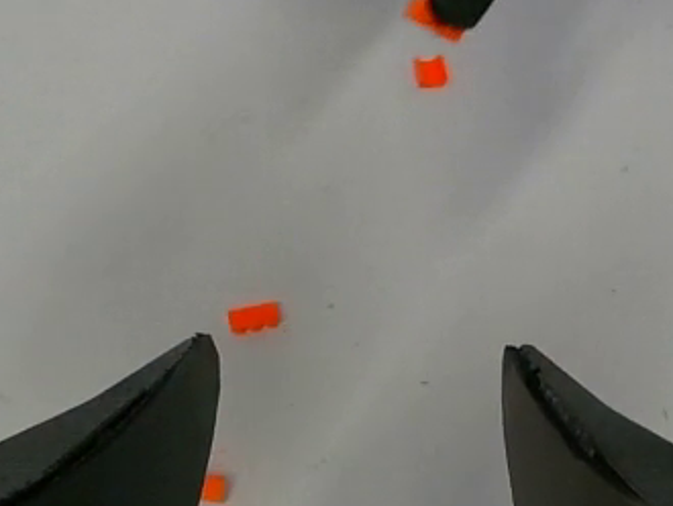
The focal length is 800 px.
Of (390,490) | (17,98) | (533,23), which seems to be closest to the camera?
(390,490)

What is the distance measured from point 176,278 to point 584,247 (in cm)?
21.3

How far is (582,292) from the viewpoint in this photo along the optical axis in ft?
1.349

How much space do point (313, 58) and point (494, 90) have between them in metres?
0.104

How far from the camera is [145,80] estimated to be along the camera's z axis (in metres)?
0.438

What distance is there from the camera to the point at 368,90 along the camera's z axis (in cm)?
44.4

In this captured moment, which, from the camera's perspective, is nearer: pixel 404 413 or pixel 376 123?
pixel 404 413

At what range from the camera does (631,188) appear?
0.434m

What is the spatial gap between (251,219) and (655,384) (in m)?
0.224

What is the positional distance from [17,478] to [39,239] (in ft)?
1.115

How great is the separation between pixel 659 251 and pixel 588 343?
0.226ft

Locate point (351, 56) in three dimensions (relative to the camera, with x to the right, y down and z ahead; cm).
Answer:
(0.9, -11.0, 45.1)

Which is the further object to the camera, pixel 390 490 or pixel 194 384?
pixel 390 490

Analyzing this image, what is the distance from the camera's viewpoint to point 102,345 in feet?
1.273

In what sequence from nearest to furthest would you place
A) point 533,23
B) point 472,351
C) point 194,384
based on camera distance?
point 194,384 → point 472,351 → point 533,23

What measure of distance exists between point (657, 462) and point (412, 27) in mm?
403

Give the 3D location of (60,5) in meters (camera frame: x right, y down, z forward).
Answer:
(-0.152, -0.137, 0.451)

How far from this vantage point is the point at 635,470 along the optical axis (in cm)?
8.5

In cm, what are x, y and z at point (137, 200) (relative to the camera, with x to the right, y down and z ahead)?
(-10.1, -2.6, 41.4)

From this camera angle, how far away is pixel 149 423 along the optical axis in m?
0.112

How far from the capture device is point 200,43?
44.8 cm

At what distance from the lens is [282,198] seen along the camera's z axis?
1.375 feet

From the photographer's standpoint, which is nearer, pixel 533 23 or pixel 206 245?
pixel 206 245
